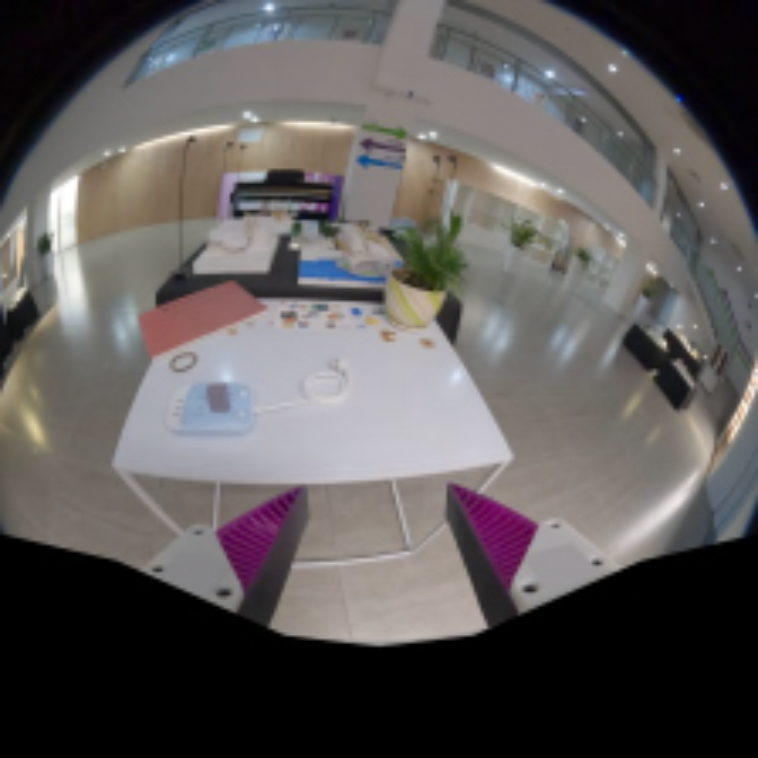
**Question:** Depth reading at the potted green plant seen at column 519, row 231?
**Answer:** 462.3 cm.

